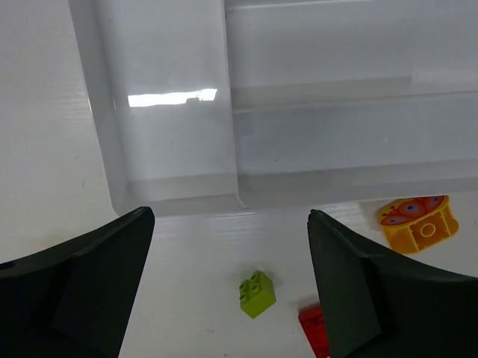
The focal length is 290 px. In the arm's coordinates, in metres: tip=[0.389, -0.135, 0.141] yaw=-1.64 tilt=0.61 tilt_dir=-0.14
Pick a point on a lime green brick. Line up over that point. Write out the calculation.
Lime green brick: at (258, 293)
Where the gripper would land: (226, 162)
Offset right in the image ≈ 0.030 m
Offset up in the image ≈ -0.125 m
Image right, in the arm's axes = (cos(yaw), sin(yaw)) = (cos(-1.64), sin(-1.64)) = (-0.069, -0.998)
Image up, in the arm's axes = (-sin(yaw), cos(yaw)) = (0.998, -0.069)
Move = offset right × image right + offset up × image up = 0.030 × (-0.069, -0.998) + (-0.125) × (0.998, -0.069) = (-0.127, -0.021) m
New position = tip + move = (0.389, -0.135) + (-0.127, -0.021) = (0.262, -0.156) m
Length of the move = √((-0.127)² + (-0.021)²) = 0.129 m
Already lined up (within 0.02 m)? 0.129 ≥ 0.02, so no
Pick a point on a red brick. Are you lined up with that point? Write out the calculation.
Red brick: at (315, 330)
Where the gripper would land: (226, 162)
Offset right in the image ≈ 0.095 m
Offset up in the image ≈ -0.183 m
Image right, in the arm's axes = (cos(yaw), sin(yaw)) = (cos(-1.64), sin(-1.64)) = (-0.069, -0.998)
Image up, in the arm's axes = (-sin(yaw), cos(yaw)) = (0.998, -0.069)
Move = offset right × image right + offset up × image up = 0.095 × (-0.069, -0.998) + (-0.183) × (0.998, -0.069) = (-0.189, -0.082) m
New position = tip + move = (0.389, -0.135) + (-0.189, -0.082) = (0.200, -0.217) m
Length of the move = √((-0.189)² + (-0.082)²) = 0.206 m
Lined up (within 0.02 m)? 0.206 ≥ 0.02, so no
